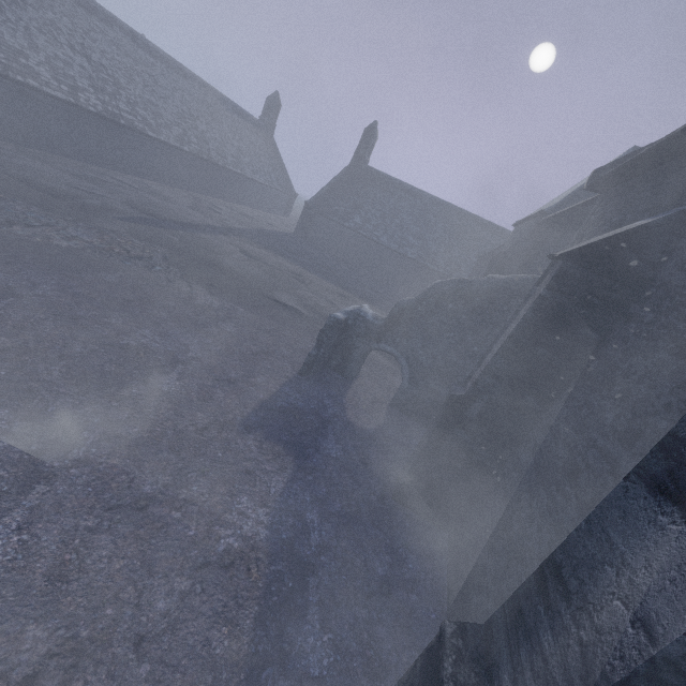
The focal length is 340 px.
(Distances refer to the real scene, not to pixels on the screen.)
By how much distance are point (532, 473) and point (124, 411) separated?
599 centimetres

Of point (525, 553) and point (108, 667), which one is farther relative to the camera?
point (525, 553)

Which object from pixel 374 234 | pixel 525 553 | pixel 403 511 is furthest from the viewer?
pixel 374 234

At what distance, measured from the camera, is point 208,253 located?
15055 mm

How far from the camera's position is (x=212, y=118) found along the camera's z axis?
3266 centimetres

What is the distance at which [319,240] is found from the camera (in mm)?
33406

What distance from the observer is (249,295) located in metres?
12.5

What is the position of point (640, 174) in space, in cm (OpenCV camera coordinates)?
(548, -311, 632)

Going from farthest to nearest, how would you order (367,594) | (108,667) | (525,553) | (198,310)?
(198,310)
(367,594)
(525,553)
(108,667)

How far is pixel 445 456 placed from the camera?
5.71 m

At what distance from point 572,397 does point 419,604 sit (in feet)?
11.3

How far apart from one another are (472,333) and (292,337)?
534cm

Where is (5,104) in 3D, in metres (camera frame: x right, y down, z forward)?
(-16.65, -11.78, 16.94)

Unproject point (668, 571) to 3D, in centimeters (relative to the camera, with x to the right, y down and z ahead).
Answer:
(111, 78, 117)

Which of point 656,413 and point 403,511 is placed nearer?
point 656,413

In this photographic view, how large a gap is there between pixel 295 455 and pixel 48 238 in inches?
375

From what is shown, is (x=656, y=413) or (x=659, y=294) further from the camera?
(x=659, y=294)

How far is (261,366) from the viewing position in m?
8.39

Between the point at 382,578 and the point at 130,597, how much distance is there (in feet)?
9.98

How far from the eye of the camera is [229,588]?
12.5ft

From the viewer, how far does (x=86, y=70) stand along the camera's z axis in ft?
67.9

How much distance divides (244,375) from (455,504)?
16.2ft

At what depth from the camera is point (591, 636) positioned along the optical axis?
1308 millimetres
